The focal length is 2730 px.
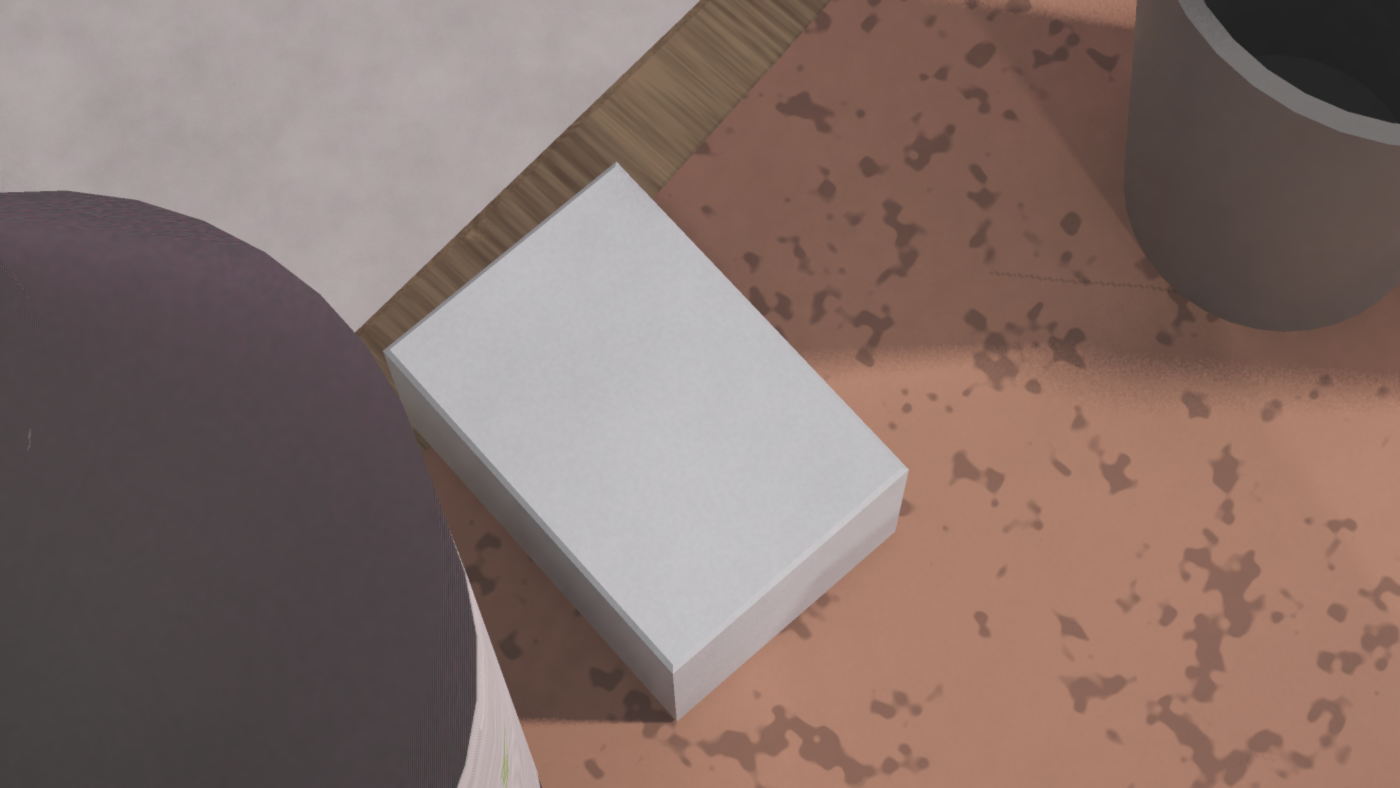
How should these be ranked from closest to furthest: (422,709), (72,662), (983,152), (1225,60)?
(72,662) → (422,709) → (1225,60) → (983,152)

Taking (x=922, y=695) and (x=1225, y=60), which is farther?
(x=922, y=695)

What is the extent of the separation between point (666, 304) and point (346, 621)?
0.19m

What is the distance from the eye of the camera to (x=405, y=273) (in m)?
1.40

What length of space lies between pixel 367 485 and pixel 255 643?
0.071 feet

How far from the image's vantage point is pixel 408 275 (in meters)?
1.40

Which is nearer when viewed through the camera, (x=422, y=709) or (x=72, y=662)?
(x=72, y=662)

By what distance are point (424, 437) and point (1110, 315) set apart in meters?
0.11

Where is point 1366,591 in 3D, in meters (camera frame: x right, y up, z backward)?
(0.105, -0.031, -0.429)

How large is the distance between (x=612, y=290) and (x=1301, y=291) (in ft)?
0.35

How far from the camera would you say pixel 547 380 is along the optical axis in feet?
1.33

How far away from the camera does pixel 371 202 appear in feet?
4.65

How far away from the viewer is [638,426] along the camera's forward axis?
40.2 cm

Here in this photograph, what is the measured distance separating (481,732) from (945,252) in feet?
0.62

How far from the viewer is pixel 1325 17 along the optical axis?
0.44m

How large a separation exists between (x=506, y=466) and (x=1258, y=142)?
118 mm

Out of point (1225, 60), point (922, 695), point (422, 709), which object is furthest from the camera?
point (922, 695)

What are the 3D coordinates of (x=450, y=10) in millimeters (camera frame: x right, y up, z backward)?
(-133, 204, -1450)

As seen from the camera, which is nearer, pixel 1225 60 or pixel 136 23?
pixel 1225 60

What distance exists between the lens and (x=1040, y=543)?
0.43 meters

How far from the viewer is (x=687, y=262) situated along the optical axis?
410mm

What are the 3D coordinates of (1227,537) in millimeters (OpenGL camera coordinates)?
(84, -23, -432)

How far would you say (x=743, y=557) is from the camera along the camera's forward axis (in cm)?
39.5
